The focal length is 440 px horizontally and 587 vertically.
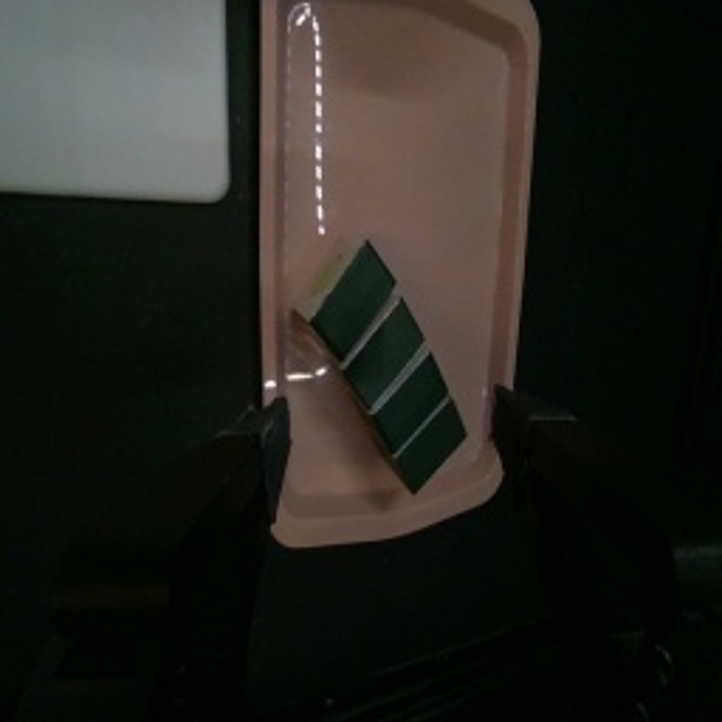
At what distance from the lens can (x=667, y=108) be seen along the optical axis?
0.299 meters

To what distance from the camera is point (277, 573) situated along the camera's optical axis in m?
0.245

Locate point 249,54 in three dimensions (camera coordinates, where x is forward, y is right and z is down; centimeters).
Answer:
(19.7, -5.1, -10.3)

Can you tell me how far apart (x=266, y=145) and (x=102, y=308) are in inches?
3.55

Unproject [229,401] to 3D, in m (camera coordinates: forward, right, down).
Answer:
(0.220, -0.067, 0.015)

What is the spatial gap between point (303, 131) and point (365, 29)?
0.160ft

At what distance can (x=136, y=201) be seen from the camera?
19.0 cm

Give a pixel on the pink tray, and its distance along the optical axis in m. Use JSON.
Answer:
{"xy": [427, 86], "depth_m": 0.229}

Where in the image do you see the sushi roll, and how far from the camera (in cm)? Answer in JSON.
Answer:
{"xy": [382, 353], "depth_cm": 20.6}

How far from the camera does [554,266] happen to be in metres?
0.284

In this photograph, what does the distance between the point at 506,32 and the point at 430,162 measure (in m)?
0.067

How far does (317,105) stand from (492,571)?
251mm

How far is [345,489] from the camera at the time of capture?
250 millimetres

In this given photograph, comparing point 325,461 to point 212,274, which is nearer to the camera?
point 212,274

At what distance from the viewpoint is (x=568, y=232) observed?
0.283 metres

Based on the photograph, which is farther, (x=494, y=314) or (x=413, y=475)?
(x=494, y=314)

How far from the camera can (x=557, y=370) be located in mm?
301

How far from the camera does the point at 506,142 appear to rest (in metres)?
0.252
